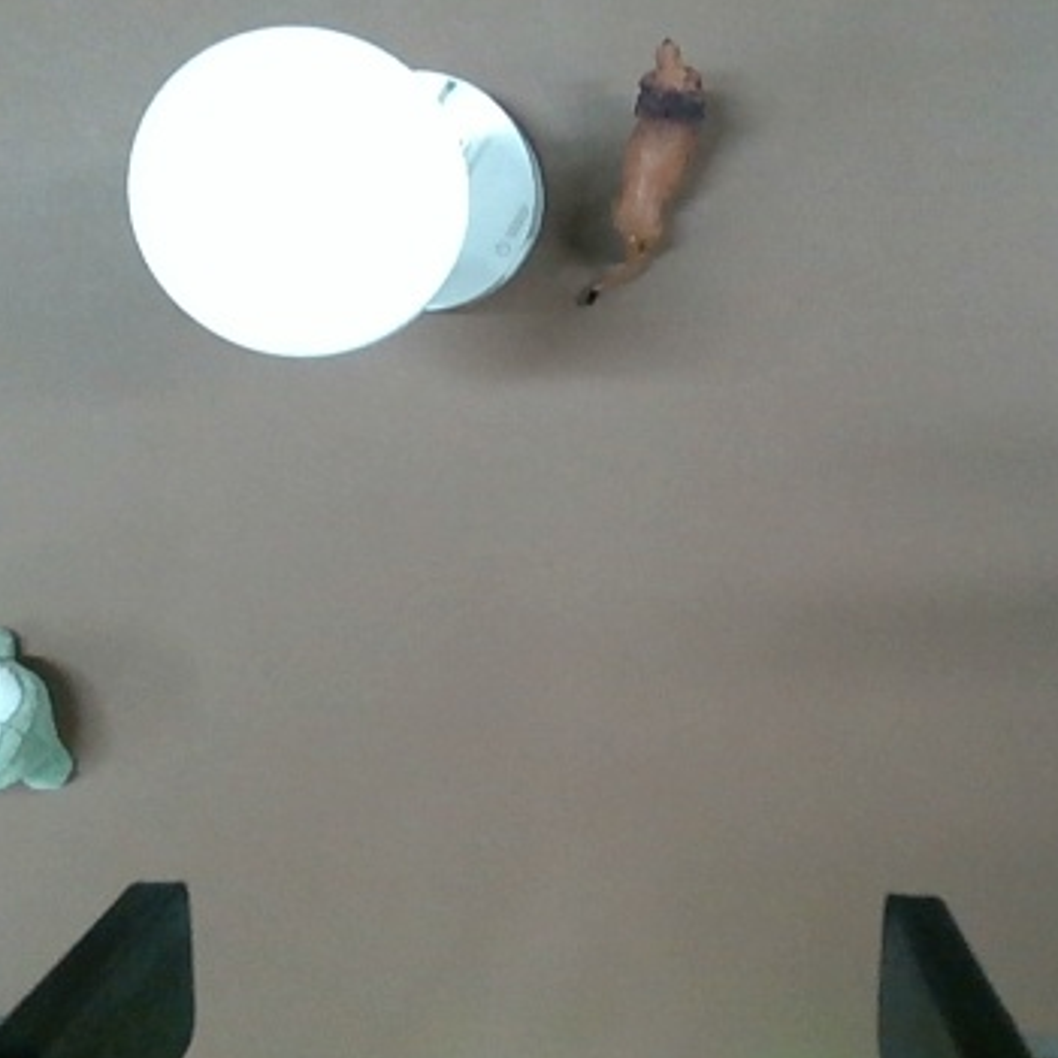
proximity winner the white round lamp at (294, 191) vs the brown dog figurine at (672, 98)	the white round lamp
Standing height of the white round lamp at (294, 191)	0.238m
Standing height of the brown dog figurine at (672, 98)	0.070m
